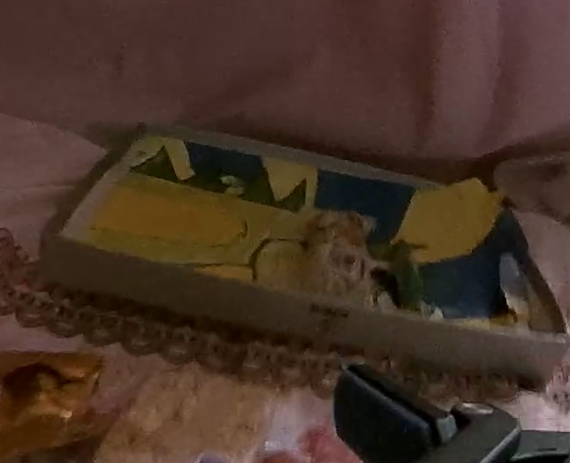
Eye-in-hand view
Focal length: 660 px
The spot at pixel (95, 362) is how far from the camera? (in m) Answer in a sentence. The range from the camera to the spot at pixel (95, 362) is 0.363 m.
The spot at pixel (213, 395) is how far from the camera? (in m) Answer in a sentence. The range from the camera to the spot at pixel (213, 395) is 0.337 m.
The spot at pixel (297, 85) is how far from the camera? (in m) Answer in a sentence. The range from the camera to the spot at pixel (297, 85) is 0.687 m.
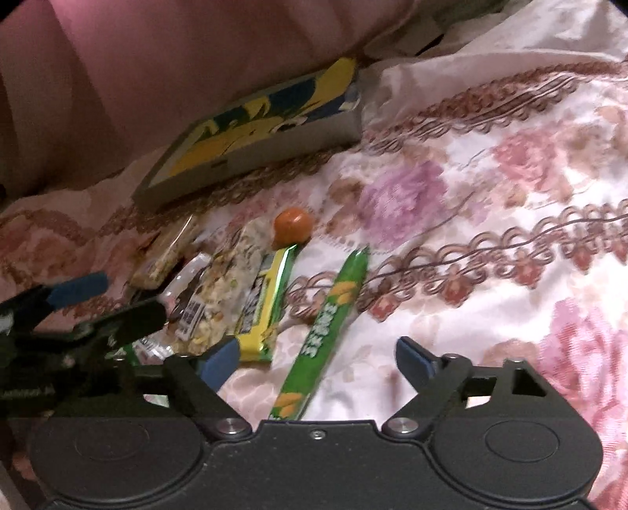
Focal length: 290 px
The spot at pixel (260, 355) is how far from the camera? (in m) Answer in a sentence. The range from the camera to the spot at pixel (260, 355) is 0.195 m.
The spot at pixel (380, 70) is how far from the camera? (in m) Answer in a sentence. The range from the camera to the spot at pixel (380, 70) is 0.378 m.
The spot at pixel (460, 223) is how far from the camera? (in m) Answer in a sentence. The range from the camera to the spot at pixel (460, 223) is 0.194 m.
